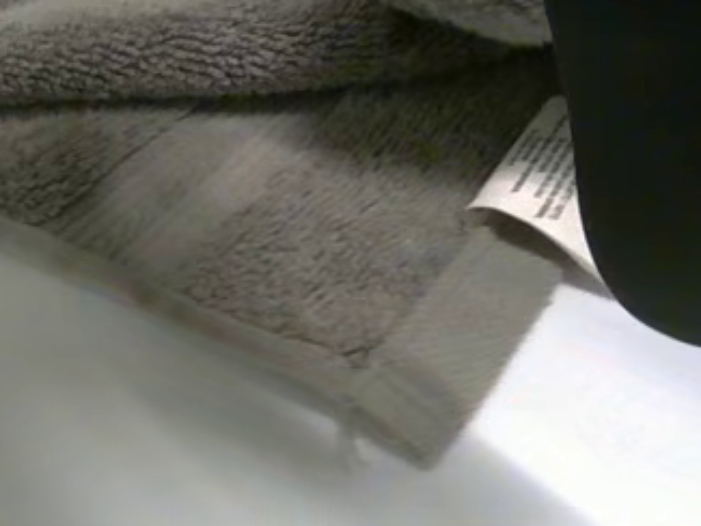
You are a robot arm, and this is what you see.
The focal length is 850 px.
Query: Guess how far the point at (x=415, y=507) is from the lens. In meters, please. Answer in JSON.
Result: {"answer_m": 0.239}
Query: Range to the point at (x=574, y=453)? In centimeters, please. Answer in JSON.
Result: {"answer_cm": 25.6}
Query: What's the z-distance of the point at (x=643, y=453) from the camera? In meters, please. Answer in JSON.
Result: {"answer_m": 0.258}
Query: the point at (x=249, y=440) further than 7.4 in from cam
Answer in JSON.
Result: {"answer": true}
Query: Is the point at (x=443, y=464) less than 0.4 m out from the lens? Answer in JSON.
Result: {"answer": true}
